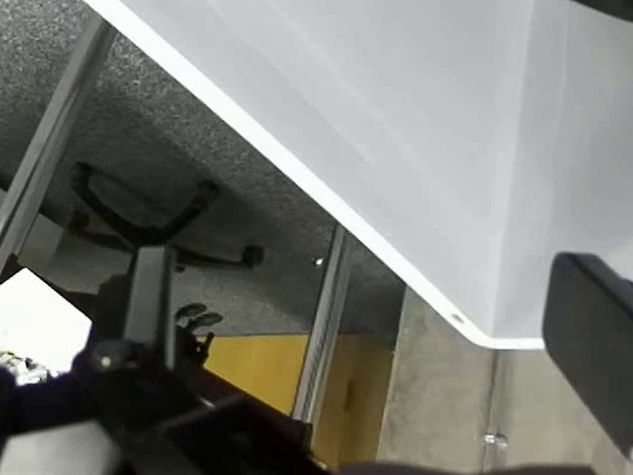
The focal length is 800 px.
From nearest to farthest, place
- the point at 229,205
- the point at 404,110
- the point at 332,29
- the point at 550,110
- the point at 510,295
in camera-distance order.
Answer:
the point at 332,29 < the point at 404,110 < the point at 510,295 < the point at 550,110 < the point at 229,205

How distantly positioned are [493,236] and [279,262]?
184.4 cm

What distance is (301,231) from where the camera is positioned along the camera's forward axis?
2.248 metres

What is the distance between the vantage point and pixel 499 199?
2.225 feet

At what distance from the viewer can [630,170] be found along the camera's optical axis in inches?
25.27

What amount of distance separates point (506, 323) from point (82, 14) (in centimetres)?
123.4

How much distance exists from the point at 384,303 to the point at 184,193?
0.732m

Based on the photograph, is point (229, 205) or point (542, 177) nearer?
point (542, 177)

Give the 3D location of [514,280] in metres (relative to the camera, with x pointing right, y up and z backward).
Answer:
(0.149, -0.032, -0.648)

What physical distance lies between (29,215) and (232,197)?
113.5cm

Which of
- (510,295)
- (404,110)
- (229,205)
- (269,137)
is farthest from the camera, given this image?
(229,205)

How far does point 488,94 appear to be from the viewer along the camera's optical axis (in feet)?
2.258

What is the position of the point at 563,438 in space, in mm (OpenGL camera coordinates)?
(512, -421, -1816)

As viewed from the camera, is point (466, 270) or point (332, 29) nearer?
point (332, 29)

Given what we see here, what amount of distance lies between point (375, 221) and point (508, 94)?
25.2 centimetres

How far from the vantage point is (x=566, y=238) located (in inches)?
25.25

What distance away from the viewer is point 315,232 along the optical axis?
2245mm

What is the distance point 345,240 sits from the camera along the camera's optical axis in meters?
1.586

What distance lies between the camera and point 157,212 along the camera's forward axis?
2336 mm

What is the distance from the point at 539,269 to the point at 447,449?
140.0 centimetres

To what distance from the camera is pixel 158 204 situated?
2.288 metres

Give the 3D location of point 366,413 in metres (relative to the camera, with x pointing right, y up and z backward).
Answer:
(0.158, -0.584, -2.762)

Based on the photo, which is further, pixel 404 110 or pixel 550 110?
pixel 550 110
